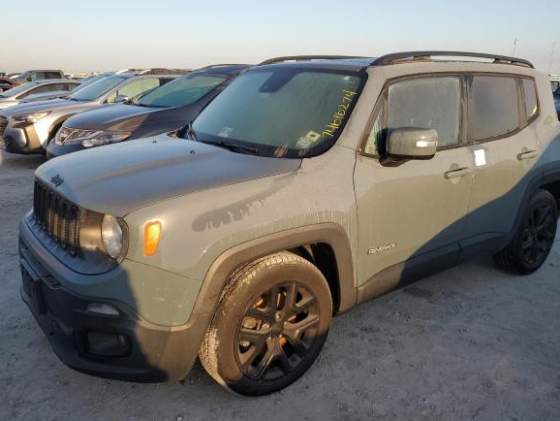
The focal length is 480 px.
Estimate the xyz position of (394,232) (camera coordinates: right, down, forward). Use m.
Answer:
(0.71, 0.13, 2.98)

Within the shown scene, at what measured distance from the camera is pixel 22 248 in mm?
2778

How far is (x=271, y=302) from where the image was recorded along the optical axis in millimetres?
2548

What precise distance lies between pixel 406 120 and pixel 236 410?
199 centimetres

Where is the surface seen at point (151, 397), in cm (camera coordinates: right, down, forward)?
(-71, 104, 266)

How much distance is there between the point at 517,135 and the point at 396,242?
1.57 m

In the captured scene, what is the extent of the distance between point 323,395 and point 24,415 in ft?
5.19

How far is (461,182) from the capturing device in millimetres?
3310

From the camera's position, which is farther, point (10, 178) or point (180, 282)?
point (10, 178)

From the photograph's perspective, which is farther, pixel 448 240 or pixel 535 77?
pixel 535 77

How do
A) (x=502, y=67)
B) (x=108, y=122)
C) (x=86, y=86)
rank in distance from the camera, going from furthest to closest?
(x=86, y=86)
(x=108, y=122)
(x=502, y=67)

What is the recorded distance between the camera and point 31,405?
2.55 meters

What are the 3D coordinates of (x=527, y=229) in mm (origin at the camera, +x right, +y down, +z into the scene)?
(2142, 164, 4200)

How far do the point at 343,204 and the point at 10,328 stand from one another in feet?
7.94

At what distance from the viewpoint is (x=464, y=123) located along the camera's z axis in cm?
339

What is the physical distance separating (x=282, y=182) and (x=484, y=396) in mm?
1662

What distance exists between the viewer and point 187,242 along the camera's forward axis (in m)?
2.17

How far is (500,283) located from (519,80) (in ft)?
5.61

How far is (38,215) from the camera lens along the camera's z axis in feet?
9.18

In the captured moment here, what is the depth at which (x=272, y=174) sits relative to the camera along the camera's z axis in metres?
2.51

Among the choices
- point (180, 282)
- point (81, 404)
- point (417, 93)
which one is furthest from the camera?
point (417, 93)

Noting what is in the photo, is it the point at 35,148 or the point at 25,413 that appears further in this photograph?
the point at 35,148

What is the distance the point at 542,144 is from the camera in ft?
13.0
